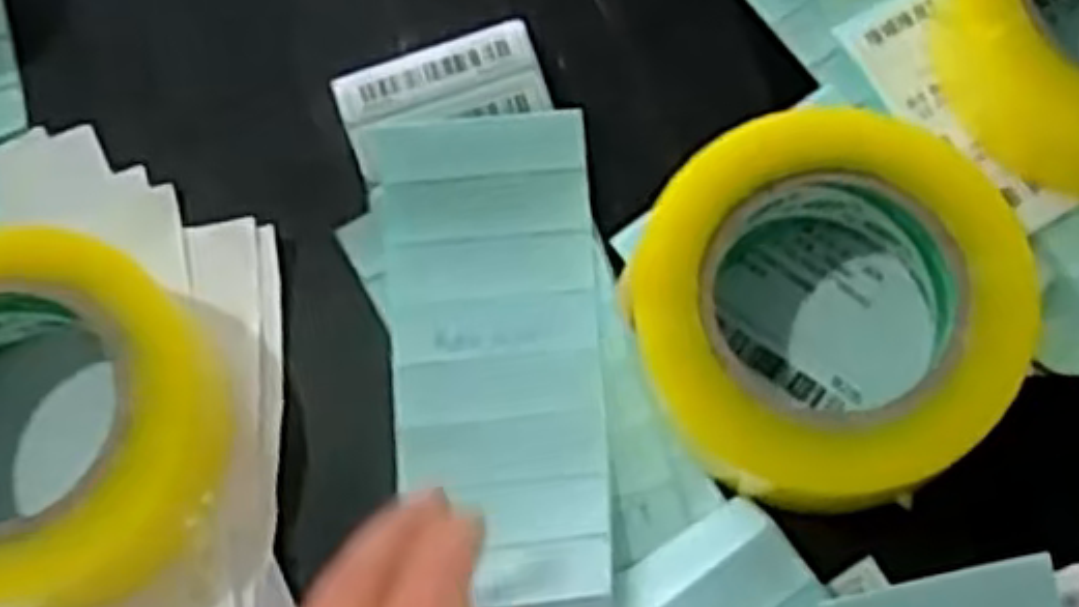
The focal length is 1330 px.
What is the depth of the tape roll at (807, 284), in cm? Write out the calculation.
Edges: (624, 302), (1042, 302)
Physical size ≈ 14.1 cm
Apparent size = 1042 - 624 = 418 px
Distance from the camera = focal length × physical size / apparent size = 1330 × 14.1 / 418 = 44.9 cm
